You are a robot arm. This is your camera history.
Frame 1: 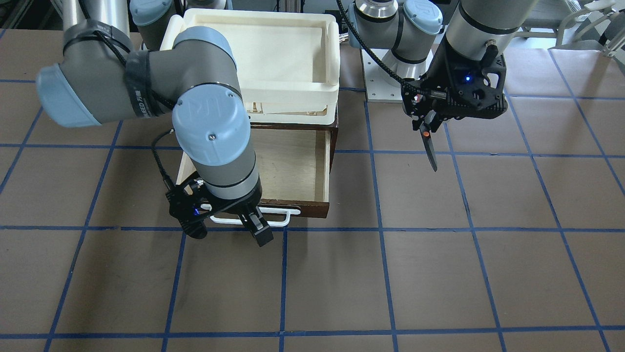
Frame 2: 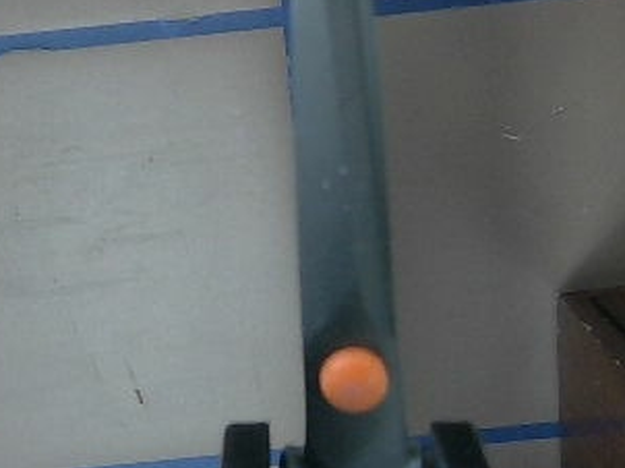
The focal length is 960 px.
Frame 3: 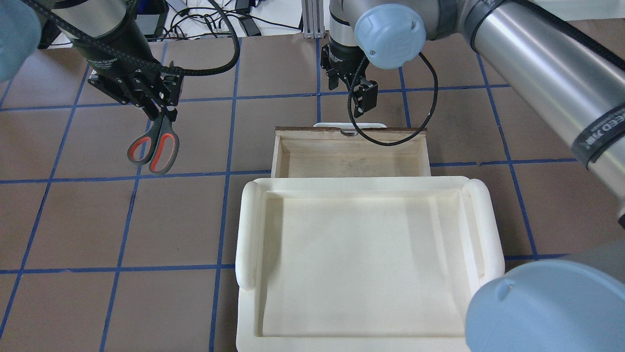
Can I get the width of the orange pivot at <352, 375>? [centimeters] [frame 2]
1.1
